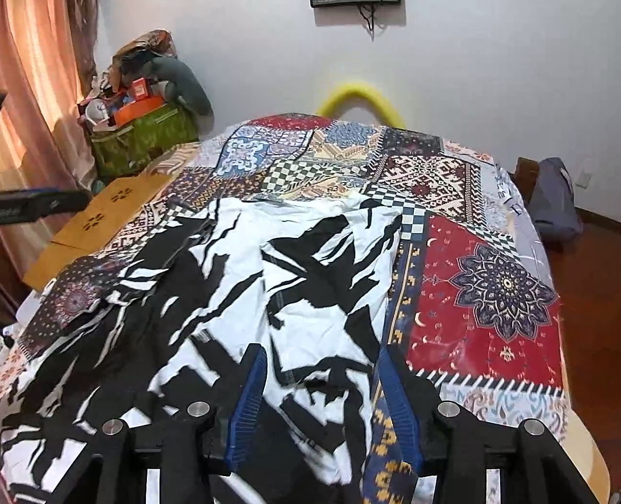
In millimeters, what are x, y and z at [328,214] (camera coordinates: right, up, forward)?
(23, 48, 383)

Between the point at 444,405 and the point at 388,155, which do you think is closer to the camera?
the point at 444,405

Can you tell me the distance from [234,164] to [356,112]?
3.087ft

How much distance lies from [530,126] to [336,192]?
131.0 centimetres

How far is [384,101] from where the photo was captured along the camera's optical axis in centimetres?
129.4

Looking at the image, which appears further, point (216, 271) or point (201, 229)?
point (201, 229)

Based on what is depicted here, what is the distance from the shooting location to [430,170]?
0.563 m

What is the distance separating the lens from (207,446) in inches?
2.37

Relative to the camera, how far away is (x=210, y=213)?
1.491 feet

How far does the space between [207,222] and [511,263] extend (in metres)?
0.404

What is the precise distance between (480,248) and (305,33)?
54.88 inches

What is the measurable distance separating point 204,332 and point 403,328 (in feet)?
0.607

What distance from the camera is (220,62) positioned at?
4.520 ft

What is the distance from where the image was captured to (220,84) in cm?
147.5

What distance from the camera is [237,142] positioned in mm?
731

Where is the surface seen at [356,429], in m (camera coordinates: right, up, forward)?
(0.034, -0.130, 0.190)

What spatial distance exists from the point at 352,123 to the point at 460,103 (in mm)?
819

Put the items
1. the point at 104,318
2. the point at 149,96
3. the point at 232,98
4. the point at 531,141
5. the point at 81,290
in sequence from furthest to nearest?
the point at 232,98, the point at 149,96, the point at 531,141, the point at 81,290, the point at 104,318

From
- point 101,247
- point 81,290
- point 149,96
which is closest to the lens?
point 81,290

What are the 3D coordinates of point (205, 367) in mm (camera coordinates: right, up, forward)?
(-91, -98, 233)

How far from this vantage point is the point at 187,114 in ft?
5.163

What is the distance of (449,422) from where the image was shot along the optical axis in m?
0.063

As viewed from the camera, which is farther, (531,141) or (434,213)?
(531,141)
